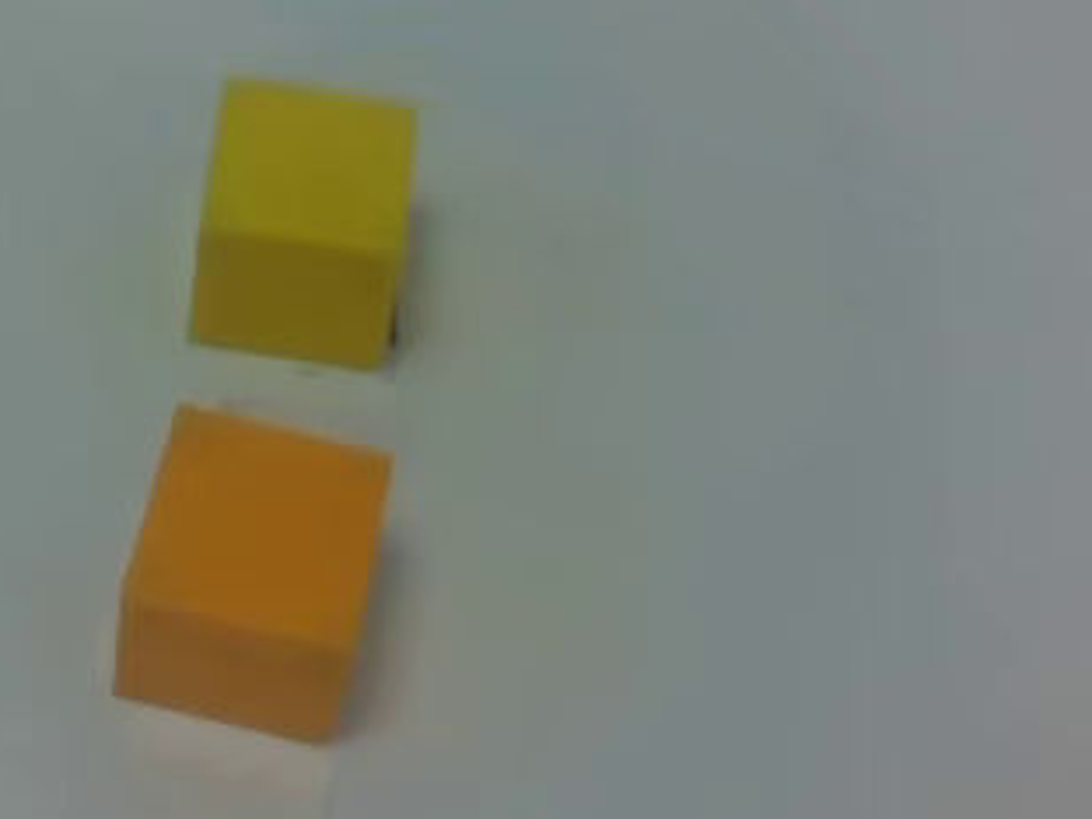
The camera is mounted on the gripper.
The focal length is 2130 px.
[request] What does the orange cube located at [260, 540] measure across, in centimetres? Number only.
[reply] 4
